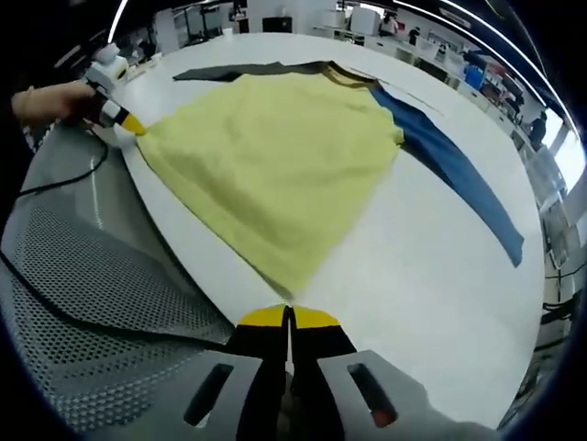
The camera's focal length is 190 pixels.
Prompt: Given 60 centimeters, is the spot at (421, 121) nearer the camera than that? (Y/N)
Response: Y

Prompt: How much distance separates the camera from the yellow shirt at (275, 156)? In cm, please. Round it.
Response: Estimated at 20 centimeters.

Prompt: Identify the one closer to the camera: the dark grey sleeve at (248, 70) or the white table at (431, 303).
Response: The white table, it seems.

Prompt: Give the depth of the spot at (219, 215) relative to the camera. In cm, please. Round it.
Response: Roughly 17 centimeters from the viewpoint.

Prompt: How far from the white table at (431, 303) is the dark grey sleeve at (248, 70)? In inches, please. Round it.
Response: 22 inches

